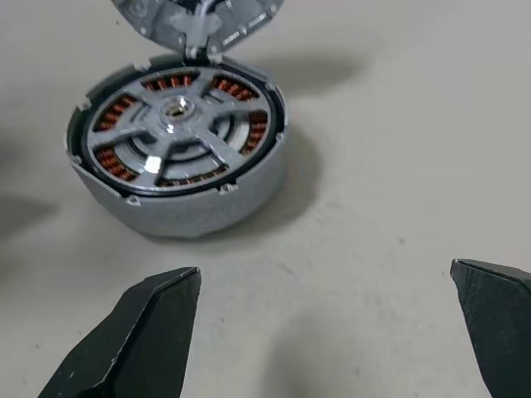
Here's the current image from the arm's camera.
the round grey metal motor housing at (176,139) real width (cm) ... 8.8
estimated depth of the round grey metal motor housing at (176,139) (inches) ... 6.4
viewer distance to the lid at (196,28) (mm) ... 181
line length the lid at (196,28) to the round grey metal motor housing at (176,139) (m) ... 0.061
